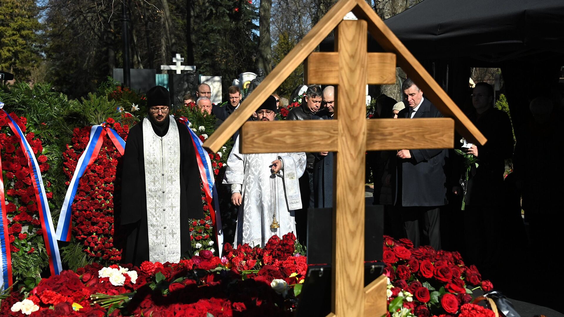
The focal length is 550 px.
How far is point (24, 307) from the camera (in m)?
2.742
